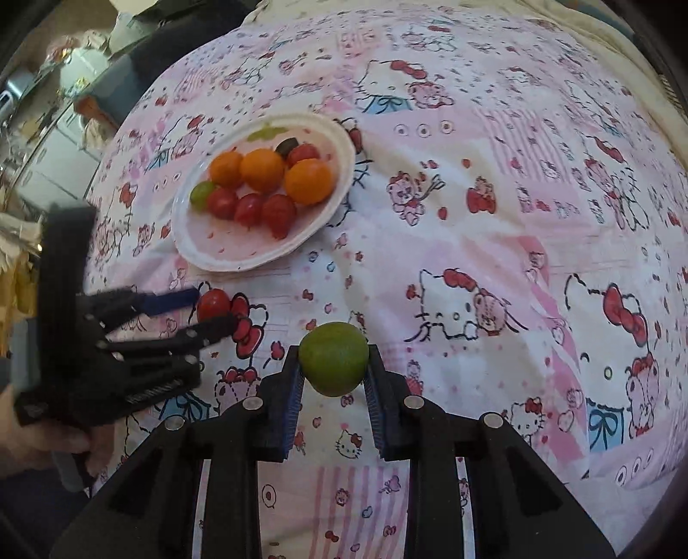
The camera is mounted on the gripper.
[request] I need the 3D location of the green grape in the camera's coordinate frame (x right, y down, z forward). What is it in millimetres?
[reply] (1, 29, 103)
